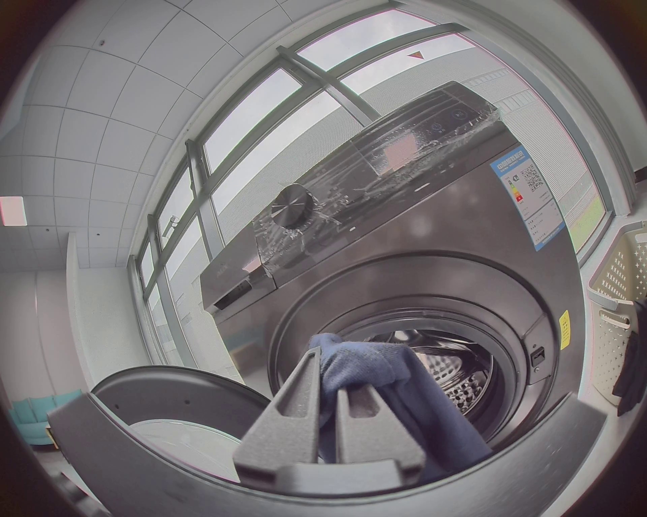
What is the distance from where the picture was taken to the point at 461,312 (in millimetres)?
160

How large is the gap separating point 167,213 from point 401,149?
9.737 ft

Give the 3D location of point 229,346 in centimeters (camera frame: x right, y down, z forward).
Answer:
(-19.7, 18.3, 30.8)

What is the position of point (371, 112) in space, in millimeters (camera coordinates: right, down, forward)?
(254, -798, 776)

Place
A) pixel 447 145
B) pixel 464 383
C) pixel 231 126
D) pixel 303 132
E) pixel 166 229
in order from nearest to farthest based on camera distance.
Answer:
pixel 447 145 → pixel 464 383 → pixel 303 132 → pixel 231 126 → pixel 166 229

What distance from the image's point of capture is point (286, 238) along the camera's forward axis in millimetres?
224

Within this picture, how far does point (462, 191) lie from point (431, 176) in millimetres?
37

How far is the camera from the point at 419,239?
0.557 feet

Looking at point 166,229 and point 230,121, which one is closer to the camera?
point 230,121

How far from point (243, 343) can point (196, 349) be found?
2250 millimetres

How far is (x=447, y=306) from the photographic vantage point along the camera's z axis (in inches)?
6.55

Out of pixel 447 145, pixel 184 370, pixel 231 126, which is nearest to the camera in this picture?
pixel 447 145

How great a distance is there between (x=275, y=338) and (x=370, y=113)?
1.111m

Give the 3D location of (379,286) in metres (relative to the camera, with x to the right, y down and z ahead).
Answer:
(0.062, 0.034, 0.195)

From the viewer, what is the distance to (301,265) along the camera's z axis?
22.3 cm

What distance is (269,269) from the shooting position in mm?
240

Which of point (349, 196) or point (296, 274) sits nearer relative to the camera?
point (349, 196)

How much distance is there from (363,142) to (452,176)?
111mm

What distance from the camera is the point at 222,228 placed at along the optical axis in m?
1.437

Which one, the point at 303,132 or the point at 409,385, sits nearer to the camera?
the point at 409,385

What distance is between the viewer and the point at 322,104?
1.030 meters

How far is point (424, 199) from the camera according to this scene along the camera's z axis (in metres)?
0.163

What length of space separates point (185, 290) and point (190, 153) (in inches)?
63.37
